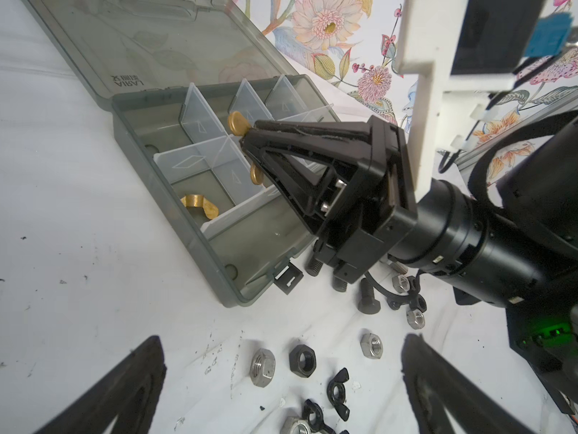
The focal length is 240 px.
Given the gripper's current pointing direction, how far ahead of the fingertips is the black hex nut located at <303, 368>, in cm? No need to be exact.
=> 9 centimeters.
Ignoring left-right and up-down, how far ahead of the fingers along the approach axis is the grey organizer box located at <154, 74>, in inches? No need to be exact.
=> 10 inches.
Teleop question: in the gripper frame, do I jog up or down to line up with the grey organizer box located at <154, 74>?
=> Up.
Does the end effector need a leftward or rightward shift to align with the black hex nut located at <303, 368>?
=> Right.
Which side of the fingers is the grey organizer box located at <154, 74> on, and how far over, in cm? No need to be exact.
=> 15 centimeters left.
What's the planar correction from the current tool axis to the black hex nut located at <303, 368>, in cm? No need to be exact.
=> 2 centimeters right, 15 centimeters down.
